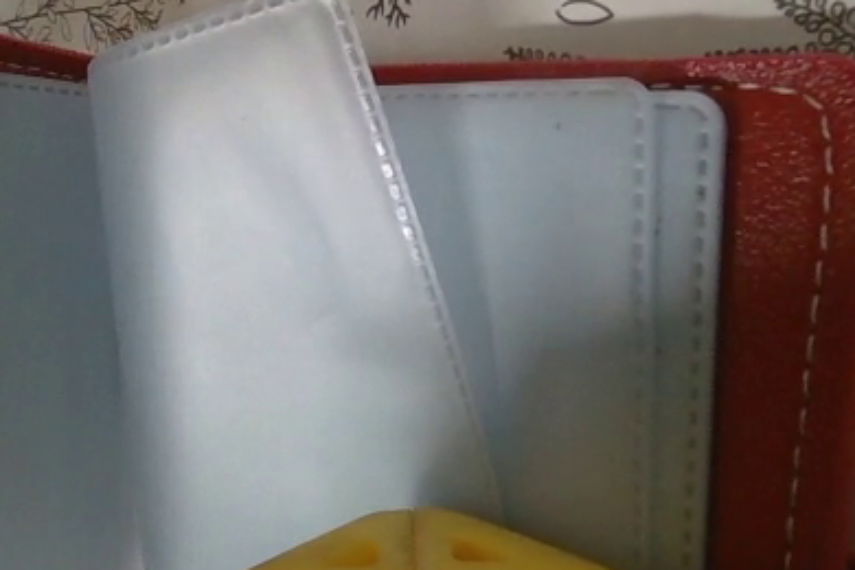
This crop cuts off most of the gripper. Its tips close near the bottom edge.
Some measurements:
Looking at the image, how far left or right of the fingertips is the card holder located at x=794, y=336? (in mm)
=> right by 30
